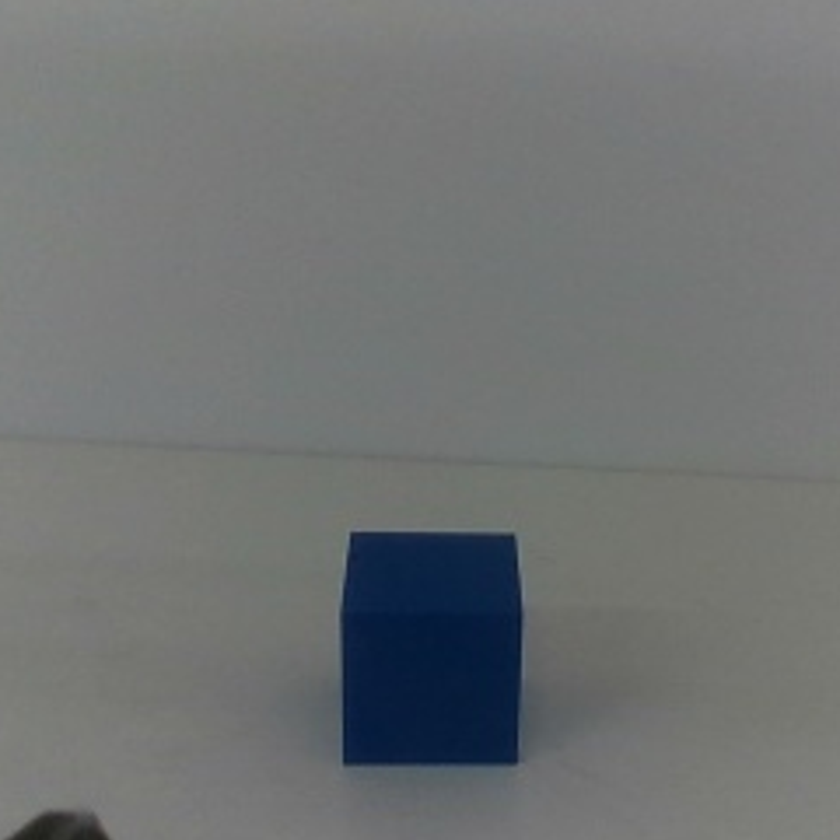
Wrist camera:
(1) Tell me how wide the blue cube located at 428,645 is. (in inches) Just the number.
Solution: 1.9
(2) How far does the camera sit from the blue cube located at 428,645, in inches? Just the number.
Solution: 17.1
